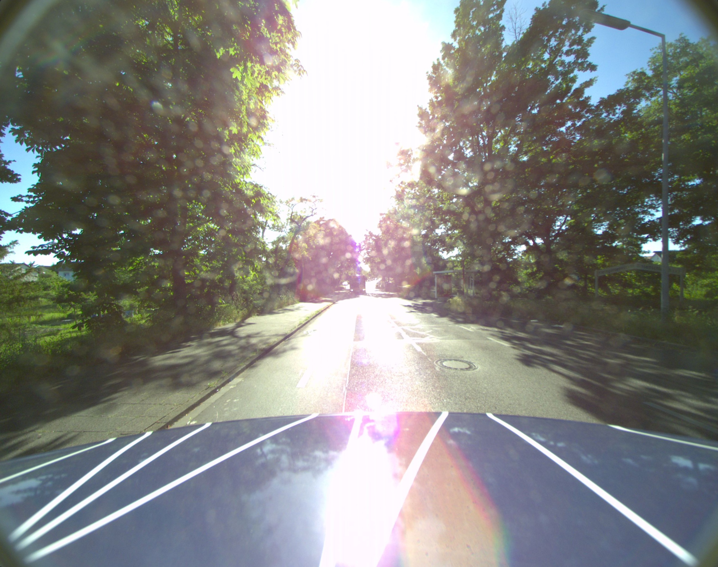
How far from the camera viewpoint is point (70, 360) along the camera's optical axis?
4682 mm

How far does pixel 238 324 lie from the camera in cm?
1018

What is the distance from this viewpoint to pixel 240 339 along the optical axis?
748 cm

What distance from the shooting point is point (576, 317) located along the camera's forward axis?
8.75 m

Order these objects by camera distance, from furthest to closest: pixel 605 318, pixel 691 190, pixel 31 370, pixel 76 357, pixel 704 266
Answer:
1. pixel 704 266
2. pixel 691 190
3. pixel 605 318
4. pixel 76 357
5. pixel 31 370

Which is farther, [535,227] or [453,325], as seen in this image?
[535,227]

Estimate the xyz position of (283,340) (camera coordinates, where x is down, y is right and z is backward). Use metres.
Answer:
(1.61, -2.28, -7.44)

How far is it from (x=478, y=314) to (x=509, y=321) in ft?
5.49

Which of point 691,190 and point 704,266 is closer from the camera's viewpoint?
point 691,190

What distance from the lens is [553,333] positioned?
813 cm

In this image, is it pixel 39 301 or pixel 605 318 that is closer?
pixel 605 318

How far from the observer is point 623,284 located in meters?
18.2

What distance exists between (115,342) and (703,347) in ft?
40.8

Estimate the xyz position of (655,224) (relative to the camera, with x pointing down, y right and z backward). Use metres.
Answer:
(-2.68, 12.81, -10.95)

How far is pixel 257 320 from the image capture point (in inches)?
444

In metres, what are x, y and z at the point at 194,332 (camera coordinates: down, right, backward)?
(1.43, -5.13, -7.81)

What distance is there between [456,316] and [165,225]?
12203 millimetres

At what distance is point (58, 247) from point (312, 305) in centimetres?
1315

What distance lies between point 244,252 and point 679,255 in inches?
971

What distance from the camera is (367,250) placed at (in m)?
47.9

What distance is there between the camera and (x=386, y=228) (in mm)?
27160

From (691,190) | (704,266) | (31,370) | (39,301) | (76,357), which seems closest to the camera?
(31,370)

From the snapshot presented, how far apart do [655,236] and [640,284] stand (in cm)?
1419
